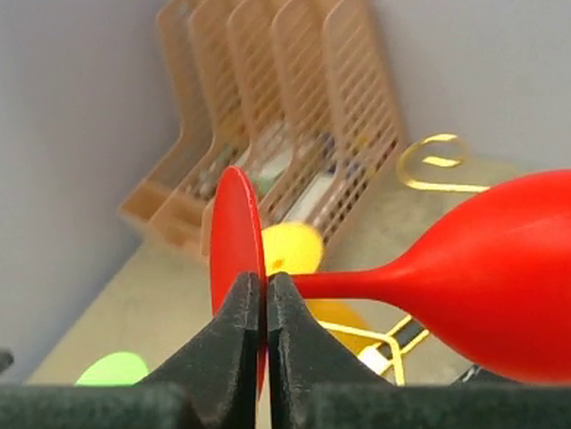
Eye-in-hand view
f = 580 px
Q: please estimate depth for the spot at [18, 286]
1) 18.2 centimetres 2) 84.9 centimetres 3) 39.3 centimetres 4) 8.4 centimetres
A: 2) 84.9 centimetres
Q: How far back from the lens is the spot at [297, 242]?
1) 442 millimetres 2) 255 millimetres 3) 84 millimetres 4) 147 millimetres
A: 1) 442 millimetres
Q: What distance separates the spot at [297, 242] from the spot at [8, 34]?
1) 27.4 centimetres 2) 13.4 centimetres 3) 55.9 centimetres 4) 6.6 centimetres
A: 3) 55.9 centimetres
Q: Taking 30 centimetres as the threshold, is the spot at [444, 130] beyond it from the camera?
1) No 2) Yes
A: 2) Yes
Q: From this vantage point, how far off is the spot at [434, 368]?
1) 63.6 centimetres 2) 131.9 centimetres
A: 1) 63.6 centimetres
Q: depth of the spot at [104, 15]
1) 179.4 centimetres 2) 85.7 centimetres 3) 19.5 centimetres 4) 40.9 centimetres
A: 2) 85.7 centimetres
